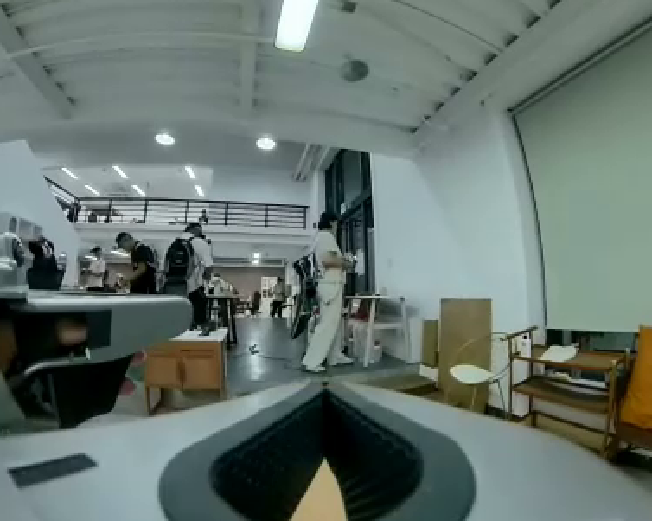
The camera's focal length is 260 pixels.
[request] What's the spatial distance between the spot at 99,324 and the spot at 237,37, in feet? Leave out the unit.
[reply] 6.4
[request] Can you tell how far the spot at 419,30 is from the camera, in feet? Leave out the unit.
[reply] 4.8
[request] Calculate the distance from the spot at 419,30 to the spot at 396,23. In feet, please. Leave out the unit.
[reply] 0.6
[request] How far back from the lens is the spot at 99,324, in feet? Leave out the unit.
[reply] 0.4
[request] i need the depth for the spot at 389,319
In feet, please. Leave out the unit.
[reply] 9.8
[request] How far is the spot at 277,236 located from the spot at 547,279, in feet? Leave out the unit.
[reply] 14.2
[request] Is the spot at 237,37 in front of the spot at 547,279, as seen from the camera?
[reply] yes
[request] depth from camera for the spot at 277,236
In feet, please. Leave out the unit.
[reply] 16.5
